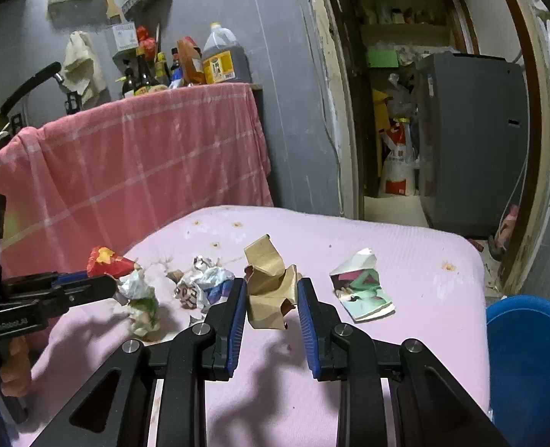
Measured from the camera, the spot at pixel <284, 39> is 53 centimeters away.
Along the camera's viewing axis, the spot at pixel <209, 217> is 36 centimeters out.
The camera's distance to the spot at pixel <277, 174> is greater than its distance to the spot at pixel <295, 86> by 17 centimeters.
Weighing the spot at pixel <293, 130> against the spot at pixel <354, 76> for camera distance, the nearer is the spot at pixel <293, 130>.
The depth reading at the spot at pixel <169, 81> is 68 centimeters.
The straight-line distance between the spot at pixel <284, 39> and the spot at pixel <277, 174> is 44 centimeters.
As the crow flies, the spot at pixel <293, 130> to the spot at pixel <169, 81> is 50 centimeters.
